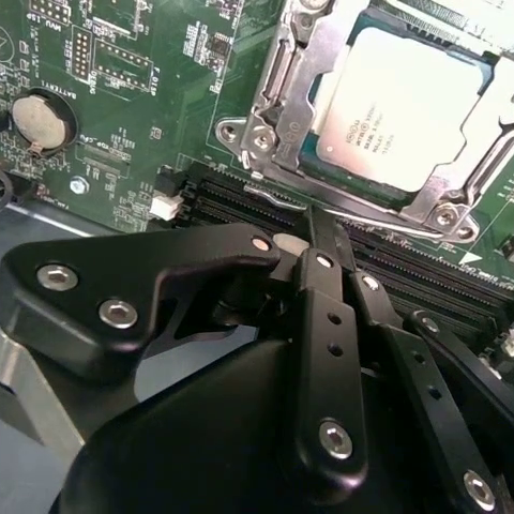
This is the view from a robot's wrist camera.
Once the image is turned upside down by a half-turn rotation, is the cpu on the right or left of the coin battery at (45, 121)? left
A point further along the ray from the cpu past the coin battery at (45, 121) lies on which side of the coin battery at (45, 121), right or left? left
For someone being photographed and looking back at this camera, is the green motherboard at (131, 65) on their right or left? right
